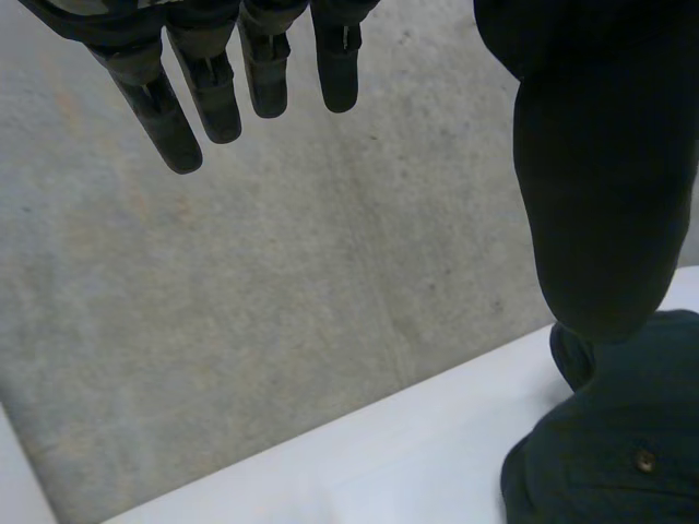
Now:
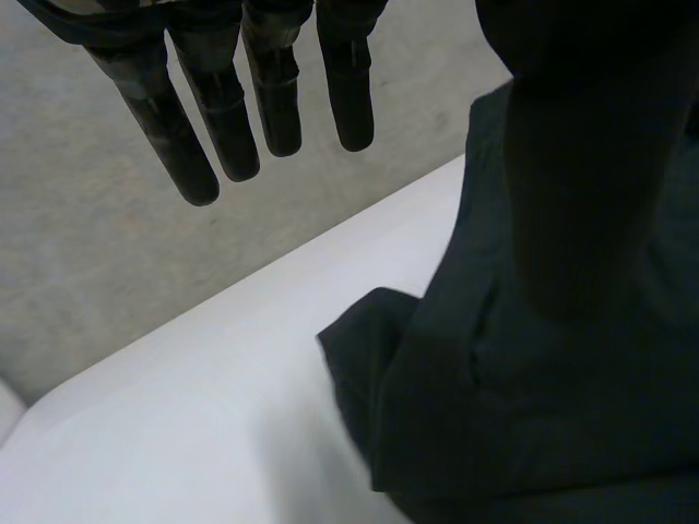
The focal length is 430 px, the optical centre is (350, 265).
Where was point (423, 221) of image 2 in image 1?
[474, 422]
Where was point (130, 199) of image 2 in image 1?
[206, 354]
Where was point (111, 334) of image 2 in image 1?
[161, 477]
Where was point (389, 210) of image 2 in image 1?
[440, 394]
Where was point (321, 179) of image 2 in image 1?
[379, 352]
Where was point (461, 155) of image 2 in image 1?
[516, 341]
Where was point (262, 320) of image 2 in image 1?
[308, 504]
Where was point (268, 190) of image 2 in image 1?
[329, 358]
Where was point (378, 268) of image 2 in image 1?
[427, 473]
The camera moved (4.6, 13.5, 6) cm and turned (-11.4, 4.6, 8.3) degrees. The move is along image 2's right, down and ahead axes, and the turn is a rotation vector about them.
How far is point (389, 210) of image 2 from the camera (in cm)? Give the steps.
In image 1: (440, 394)
Lens distortion: small
Without the rotation = (440, 394) rotated by (11.4, -4.6, -8.3) degrees = (413, 293)
Shift in y = 293 − 210 = 83 px
Pixels from centre = 293 − 265 = 28 px
Depth = (focal length × move down − pixels from centre × move ahead) ÷ shift = (430 × 13.5 − 28 × 6) ÷ 83 = (5805 − 168) ÷ 83 = 5637 ÷ 83 = 67.9 cm
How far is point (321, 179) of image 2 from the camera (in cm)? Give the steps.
In image 1: (379, 352)
Lens distortion: small
Without the rotation = (379, 352) rotated by (11.4, -4.6, -8.3) degrees = (350, 263)
Shift in y = 263 − 179 = 84 px
Pixels from centre = 263 − 265 = -2 px
Depth = (focal length × move down − pixels from centre × move ahead) ÷ shift = (430 × 13.5 − (-2) × 6) ÷ 84 = (5805 − (-12)) ÷ 84 = 5817 ÷ 84 = 69.2 cm
